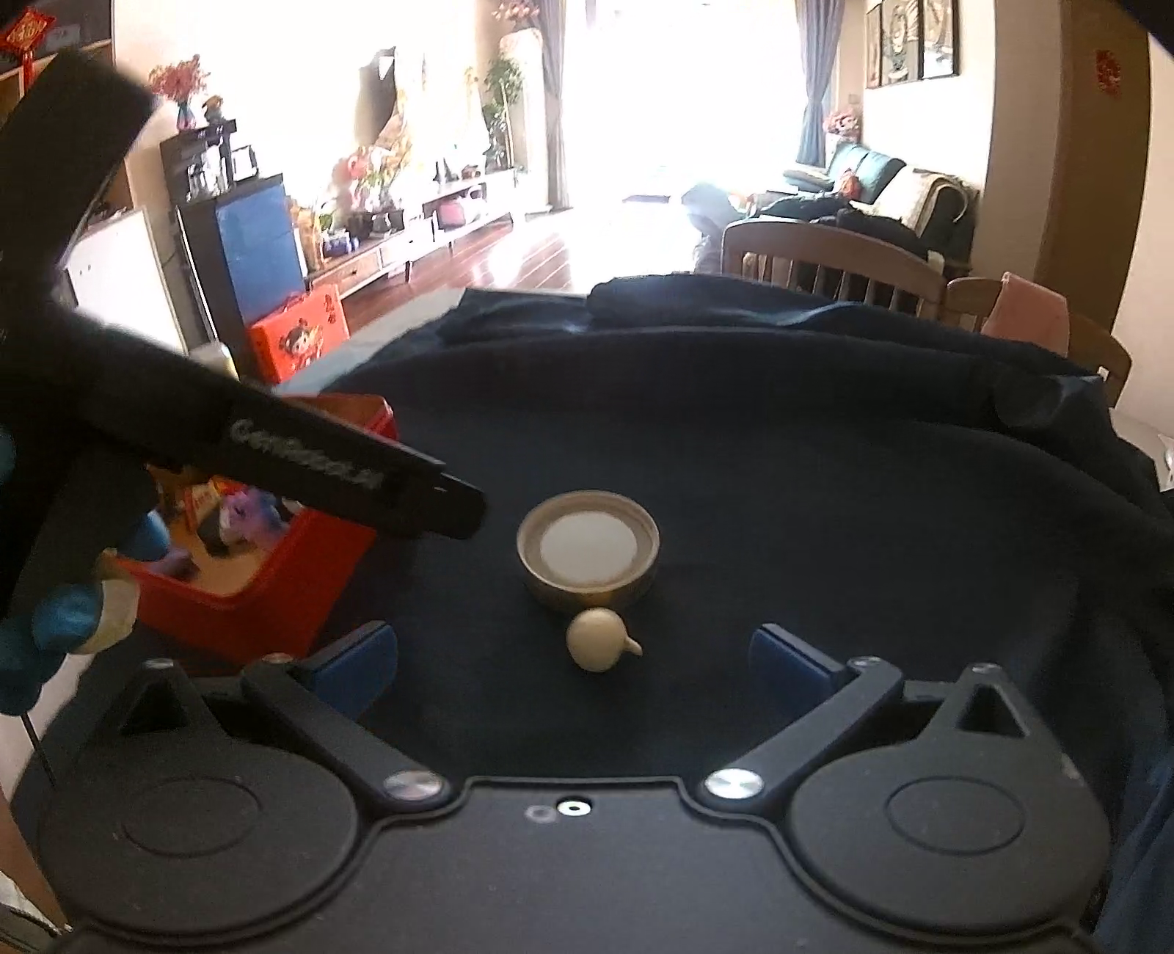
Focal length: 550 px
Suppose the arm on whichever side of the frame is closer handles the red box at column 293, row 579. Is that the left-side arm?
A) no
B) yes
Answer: B)
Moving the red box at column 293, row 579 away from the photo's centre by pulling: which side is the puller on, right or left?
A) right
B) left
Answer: B)
